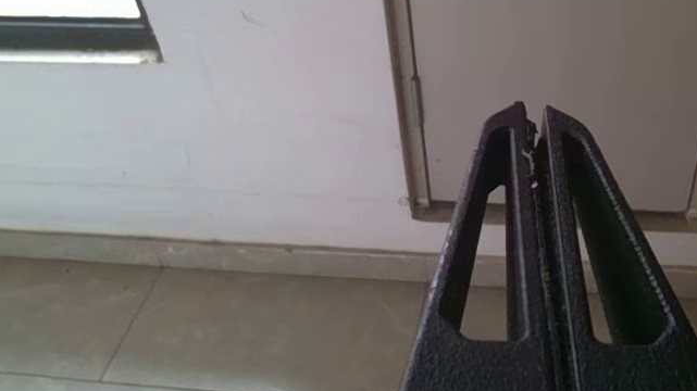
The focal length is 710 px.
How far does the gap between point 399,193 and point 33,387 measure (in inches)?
31.88

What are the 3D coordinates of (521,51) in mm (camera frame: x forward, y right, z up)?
(1120, 283, 235)

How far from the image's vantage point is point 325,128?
51.28 inches

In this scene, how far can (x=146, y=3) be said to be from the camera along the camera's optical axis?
120.8cm

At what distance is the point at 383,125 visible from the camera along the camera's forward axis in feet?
4.14

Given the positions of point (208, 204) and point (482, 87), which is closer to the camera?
point (482, 87)

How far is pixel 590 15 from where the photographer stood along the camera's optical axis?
3.429 feet

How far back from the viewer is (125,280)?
5.529 ft

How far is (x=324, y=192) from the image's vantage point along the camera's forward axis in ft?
4.65

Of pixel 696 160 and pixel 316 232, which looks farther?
pixel 316 232

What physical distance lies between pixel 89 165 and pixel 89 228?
204mm

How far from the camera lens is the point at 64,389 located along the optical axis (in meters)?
1.50

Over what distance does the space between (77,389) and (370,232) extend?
0.63m

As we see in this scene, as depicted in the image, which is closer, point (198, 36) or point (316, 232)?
point (198, 36)

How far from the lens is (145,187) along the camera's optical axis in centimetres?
153.4

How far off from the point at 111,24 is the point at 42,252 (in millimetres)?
663

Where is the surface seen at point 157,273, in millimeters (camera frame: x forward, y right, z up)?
(1683, -411, -170)

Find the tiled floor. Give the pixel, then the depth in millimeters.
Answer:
(44, 368), 1554 millimeters
